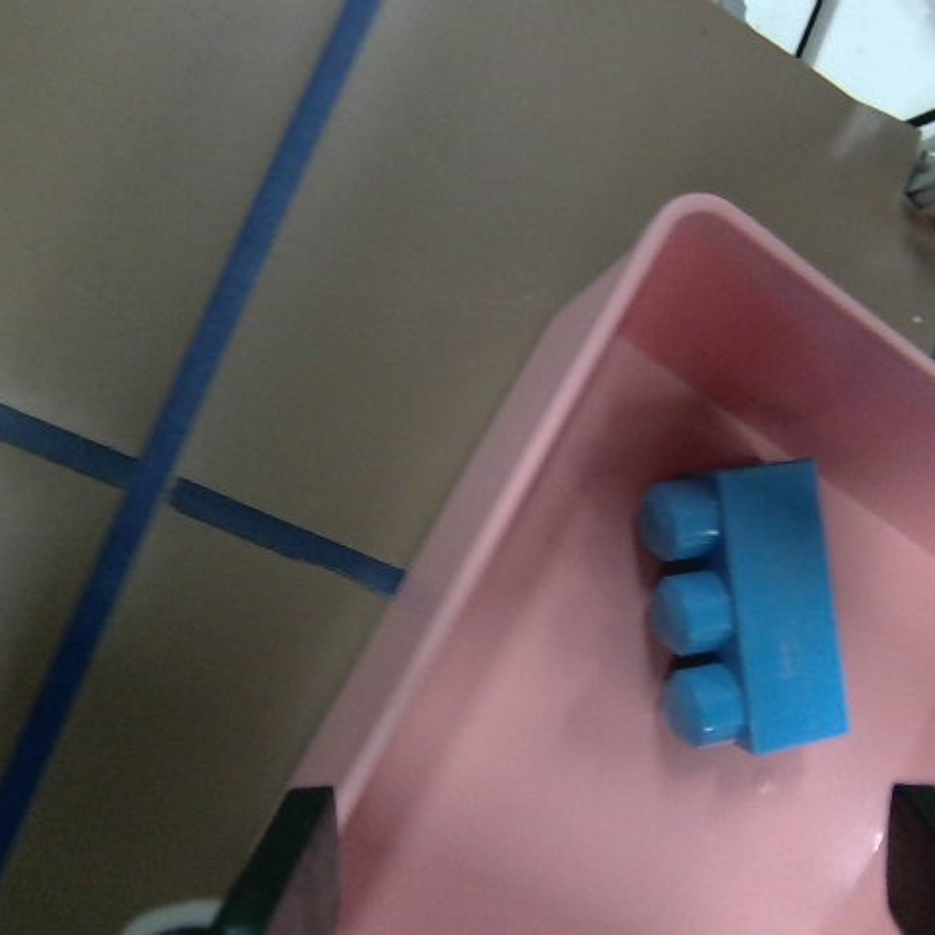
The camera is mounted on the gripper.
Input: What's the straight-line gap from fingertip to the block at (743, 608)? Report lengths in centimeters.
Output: About 15.7 cm
